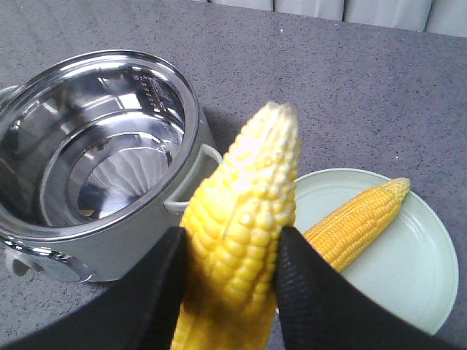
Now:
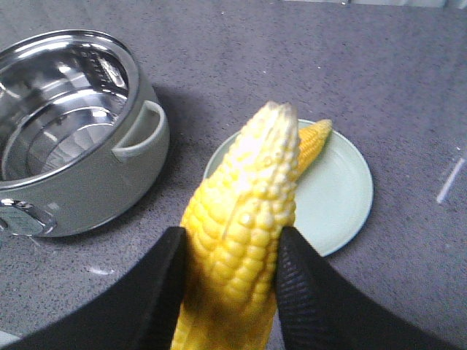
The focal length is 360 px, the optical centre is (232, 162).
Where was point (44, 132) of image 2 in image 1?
[86, 155]
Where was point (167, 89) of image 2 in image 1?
[217, 114]
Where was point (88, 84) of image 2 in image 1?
[137, 107]
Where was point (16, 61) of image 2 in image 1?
[61, 80]
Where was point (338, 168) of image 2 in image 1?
[413, 236]
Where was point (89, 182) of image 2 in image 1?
[135, 235]
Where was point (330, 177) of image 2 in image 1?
[404, 245]
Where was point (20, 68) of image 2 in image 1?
[65, 86]
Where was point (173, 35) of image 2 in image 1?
[226, 52]
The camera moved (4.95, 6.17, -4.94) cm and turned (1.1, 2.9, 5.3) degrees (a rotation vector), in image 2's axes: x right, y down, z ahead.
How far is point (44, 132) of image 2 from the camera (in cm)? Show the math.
Same point in image 1: (86, 155)
Lens distortion: small
Without the rotation = (86, 155) rotated by (-1.1, -2.9, -5.3) degrees = (65, 176)
Disparity in y = 176 - 132 = 44 px
Pixels from centre = 176 - 162 = 14 px
Depth = (focal length × move down - pixels from centre × move ahead) / disparity = (360 × 6.17 - 14 × (-4.94)) / 44 = (2221.2 - (-69.16)) / 44 = 2290.36 / 44 = 52.1 cm
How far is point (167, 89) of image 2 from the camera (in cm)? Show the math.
Same point in image 1: (217, 114)
Lens distortion: small
Without the rotation = (217, 114) rotated by (-1.1, -2.9, -5.3) degrees = (195, 123)
Disparity in y = 123 - 89 = 34 px
Pixels from centre = 123 - 162 = -39 px
Depth = (focal length × move down - pixels from centre × move ahead) / disparity = (360 × 6.17 - (-39) × (-4.94)) / 34 = (2221.2 - 192.66) / 34 = 2028.54 / 34 = 59.7 cm
